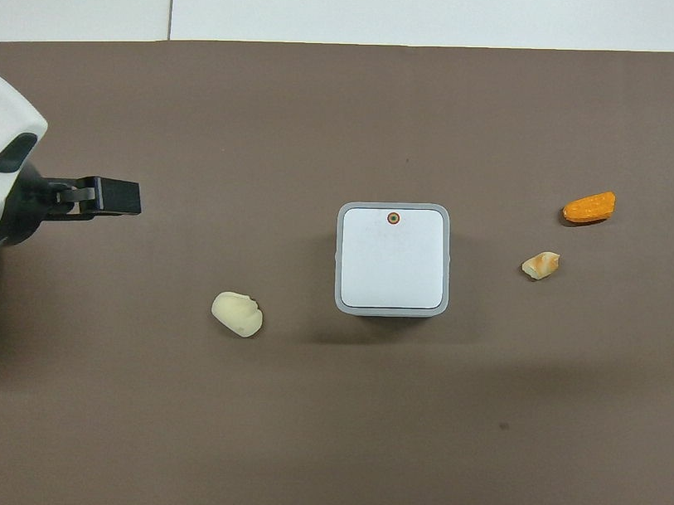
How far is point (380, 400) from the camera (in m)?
0.854
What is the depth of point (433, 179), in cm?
89.8
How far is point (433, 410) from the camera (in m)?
0.852
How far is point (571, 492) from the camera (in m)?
0.844
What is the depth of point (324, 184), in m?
0.898
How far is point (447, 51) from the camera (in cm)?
93.4
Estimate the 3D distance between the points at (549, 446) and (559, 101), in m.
0.544
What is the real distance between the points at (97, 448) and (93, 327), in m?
0.175
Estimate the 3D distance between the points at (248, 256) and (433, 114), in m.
0.373
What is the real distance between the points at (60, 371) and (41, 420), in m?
0.074
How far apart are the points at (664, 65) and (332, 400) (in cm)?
75.6
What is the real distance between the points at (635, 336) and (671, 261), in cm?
13.3
